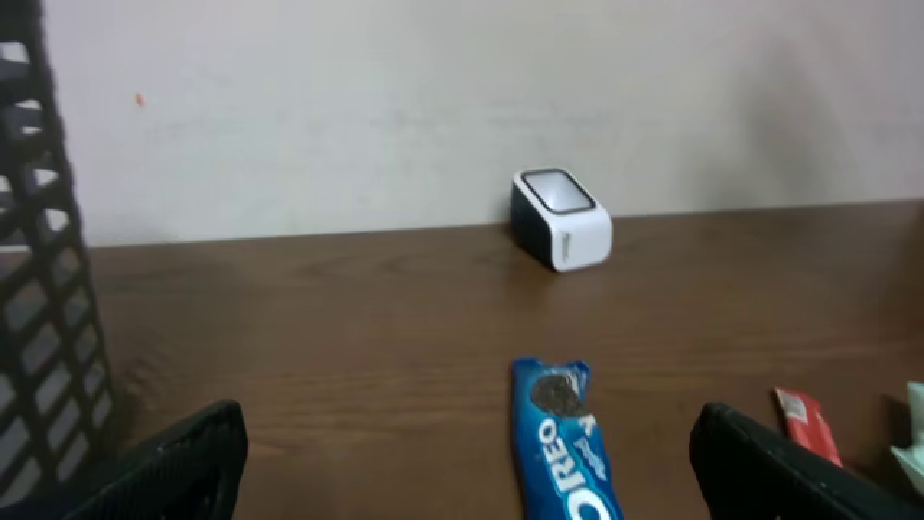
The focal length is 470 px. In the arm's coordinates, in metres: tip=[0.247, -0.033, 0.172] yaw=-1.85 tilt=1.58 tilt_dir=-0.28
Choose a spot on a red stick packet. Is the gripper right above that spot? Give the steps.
Red stick packet: at (806, 425)
Spot straight below the gripper: below the image
Offset right in the image ≈ 0.258 m
Offset up in the image ≈ 0.183 m
Image right, in the arm's axes = (cos(yaw), sin(yaw)) = (cos(-1.85), sin(-1.85)) = (-0.276, -0.961)
Image up, in the arm's axes = (-sin(yaw), cos(yaw)) = (0.961, -0.276)
Move = offset right × image right + offset up × image up = 0.258 × (-0.276, -0.961) + 0.183 × (0.961, -0.276) = (0.105, -0.298) m
Goal = tip + move = (0.247, -0.033) + (0.105, -0.298) = (0.352, -0.331) m
Length of the move = √(0.105² + (-0.298)²) = 0.316 m
Lined up (within 0.02 m)? 0.316 ≥ 0.02, so no
